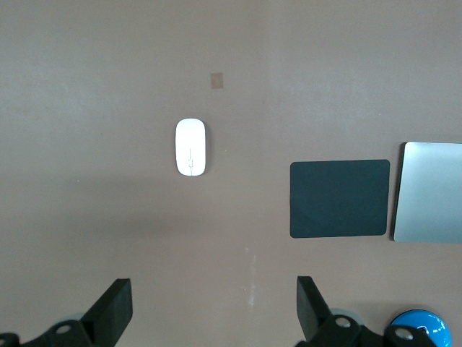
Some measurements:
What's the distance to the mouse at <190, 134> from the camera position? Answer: About 55.0 cm.
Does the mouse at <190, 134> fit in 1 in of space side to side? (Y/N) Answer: N.
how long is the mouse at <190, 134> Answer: About 11.3 cm.
